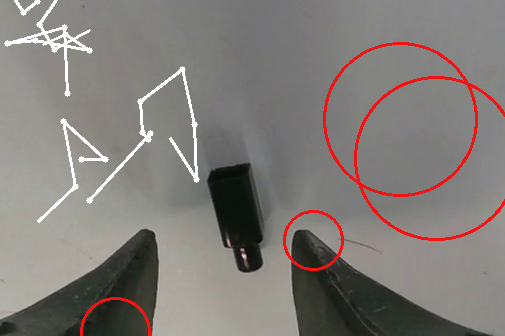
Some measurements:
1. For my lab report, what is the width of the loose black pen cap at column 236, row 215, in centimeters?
about 1.4 centimetres
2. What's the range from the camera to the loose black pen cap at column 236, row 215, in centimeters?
about 15.0 centimetres
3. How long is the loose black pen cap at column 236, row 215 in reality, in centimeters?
about 3.5 centimetres
